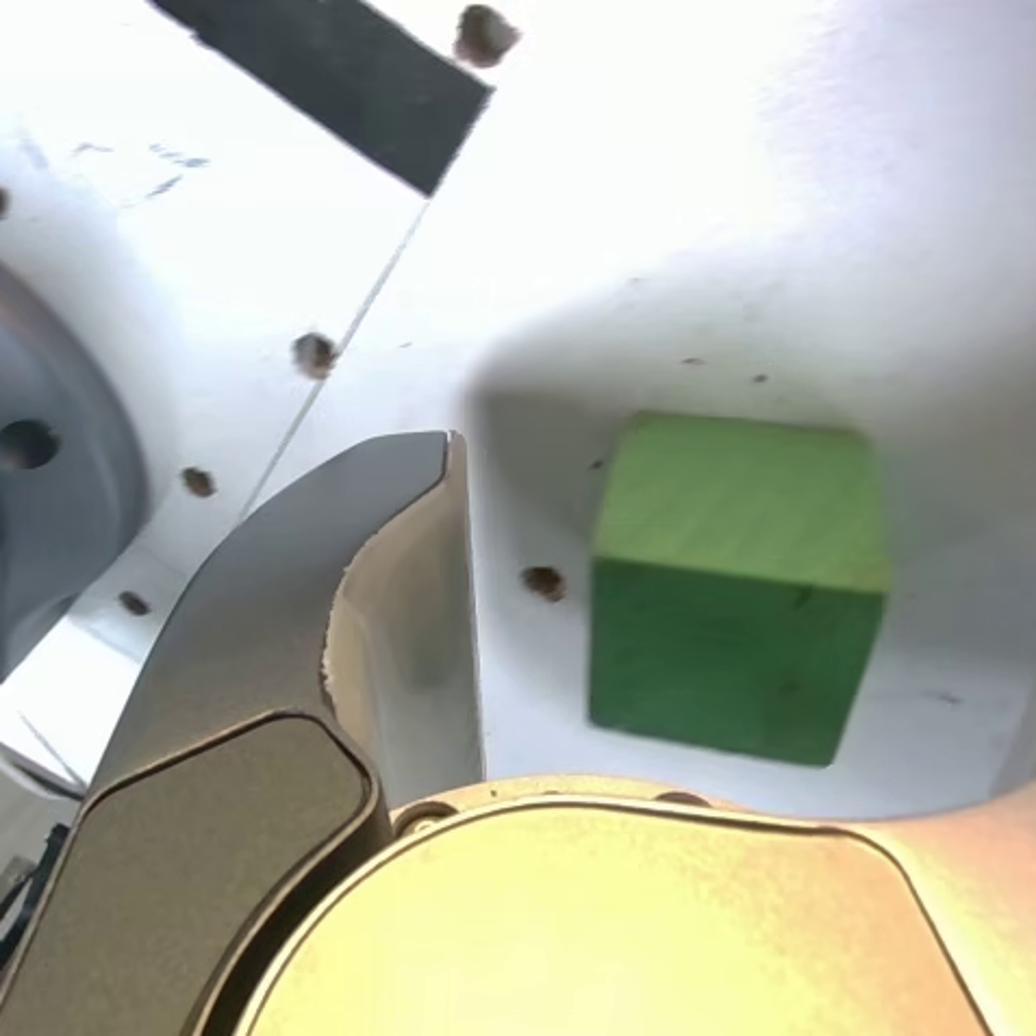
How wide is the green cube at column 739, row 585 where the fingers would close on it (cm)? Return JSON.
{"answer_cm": 3.9}
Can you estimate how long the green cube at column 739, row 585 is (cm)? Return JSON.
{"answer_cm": 5.5}
